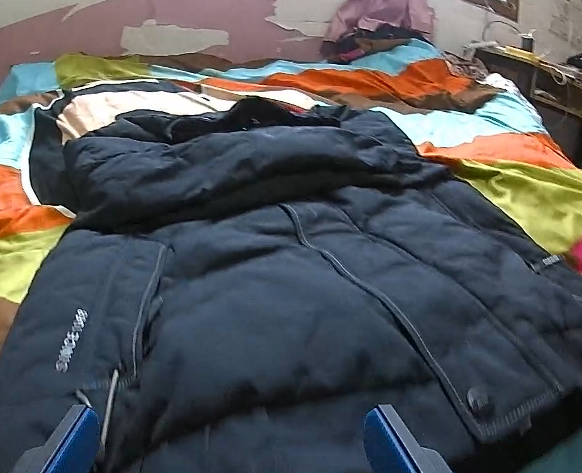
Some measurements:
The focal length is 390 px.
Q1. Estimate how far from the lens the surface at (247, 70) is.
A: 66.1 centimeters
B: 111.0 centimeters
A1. B

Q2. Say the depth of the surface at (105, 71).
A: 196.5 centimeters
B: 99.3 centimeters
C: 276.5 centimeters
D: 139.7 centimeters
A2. B

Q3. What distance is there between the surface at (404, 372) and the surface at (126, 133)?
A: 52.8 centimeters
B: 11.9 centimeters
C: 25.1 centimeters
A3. A

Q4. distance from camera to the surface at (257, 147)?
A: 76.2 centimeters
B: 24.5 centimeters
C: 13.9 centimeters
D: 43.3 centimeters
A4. D

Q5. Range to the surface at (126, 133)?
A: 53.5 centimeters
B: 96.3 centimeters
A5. A

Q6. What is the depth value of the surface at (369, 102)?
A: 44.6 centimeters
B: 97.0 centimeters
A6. B

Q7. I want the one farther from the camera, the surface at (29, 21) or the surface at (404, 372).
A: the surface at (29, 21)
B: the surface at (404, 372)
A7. A

